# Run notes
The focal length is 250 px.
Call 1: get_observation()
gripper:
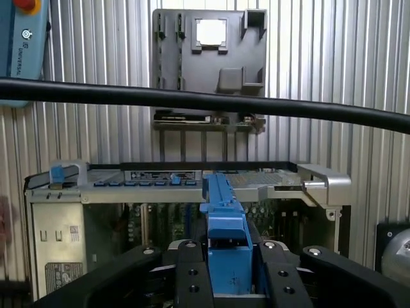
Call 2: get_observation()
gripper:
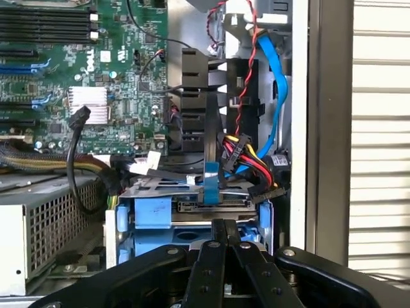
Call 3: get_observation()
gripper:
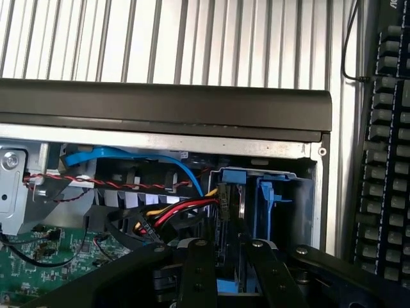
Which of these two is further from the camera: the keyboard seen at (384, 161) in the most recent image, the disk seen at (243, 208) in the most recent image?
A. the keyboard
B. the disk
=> A
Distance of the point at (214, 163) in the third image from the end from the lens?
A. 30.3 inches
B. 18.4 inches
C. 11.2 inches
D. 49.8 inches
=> B
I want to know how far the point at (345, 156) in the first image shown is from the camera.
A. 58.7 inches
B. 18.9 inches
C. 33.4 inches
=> B
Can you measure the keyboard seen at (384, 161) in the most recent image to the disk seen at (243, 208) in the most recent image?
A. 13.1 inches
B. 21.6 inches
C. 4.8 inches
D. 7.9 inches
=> D
